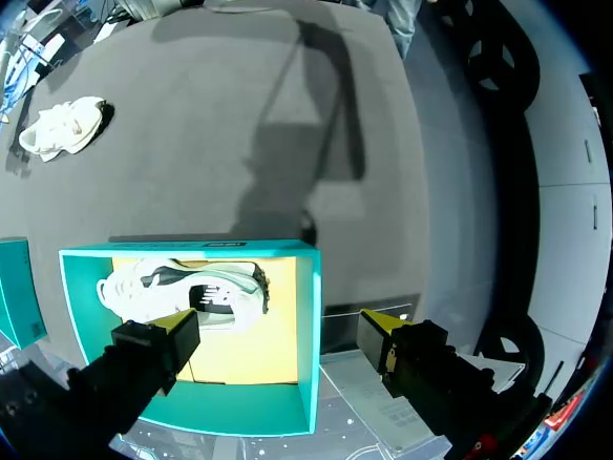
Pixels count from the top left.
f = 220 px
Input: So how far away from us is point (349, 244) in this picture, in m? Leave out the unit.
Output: 0.381
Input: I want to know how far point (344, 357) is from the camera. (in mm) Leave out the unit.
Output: 377
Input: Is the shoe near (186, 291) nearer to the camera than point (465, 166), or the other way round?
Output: shoe near (186, 291)
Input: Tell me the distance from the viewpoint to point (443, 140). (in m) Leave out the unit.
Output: 0.520
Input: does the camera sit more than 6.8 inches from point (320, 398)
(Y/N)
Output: Y.
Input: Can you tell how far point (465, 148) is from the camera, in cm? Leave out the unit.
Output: 54.1
